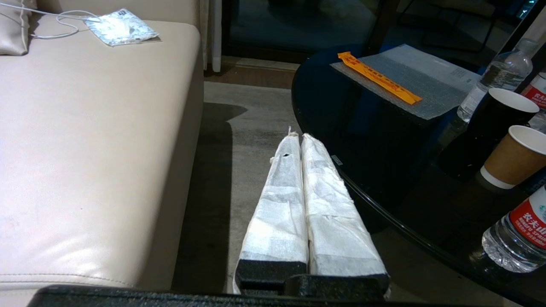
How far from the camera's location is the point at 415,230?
0.400 m

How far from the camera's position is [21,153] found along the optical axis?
0.397 meters

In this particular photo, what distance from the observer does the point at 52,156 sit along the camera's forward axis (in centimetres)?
40.0

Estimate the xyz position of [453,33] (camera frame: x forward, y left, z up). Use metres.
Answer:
(1.763, -1.166, 0.813)

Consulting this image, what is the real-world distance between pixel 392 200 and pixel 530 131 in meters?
0.291

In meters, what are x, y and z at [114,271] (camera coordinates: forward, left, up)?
(0.311, 0.179, -0.127)

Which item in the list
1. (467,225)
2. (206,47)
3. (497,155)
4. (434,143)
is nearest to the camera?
(467,225)

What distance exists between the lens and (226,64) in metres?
1.637

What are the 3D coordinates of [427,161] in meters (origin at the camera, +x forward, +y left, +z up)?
(0.528, -0.298, -0.004)

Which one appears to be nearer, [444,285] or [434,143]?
[434,143]

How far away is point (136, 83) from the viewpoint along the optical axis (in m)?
0.559

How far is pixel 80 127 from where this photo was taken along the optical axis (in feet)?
1.476

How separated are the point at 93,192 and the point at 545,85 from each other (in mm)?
925

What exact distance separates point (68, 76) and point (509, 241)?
0.781 meters

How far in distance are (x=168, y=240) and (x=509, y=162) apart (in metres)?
0.598

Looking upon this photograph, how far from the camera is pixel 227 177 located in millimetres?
997

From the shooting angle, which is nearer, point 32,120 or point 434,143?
point 32,120

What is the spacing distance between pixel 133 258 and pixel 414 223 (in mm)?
388

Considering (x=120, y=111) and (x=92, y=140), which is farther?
(x=120, y=111)

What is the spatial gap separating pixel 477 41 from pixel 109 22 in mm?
2147

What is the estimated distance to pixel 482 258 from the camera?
0.382m

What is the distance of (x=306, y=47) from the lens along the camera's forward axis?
5.618 ft

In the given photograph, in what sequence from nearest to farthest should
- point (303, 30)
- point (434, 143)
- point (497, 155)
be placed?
point (497, 155), point (434, 143), point (303, 30)
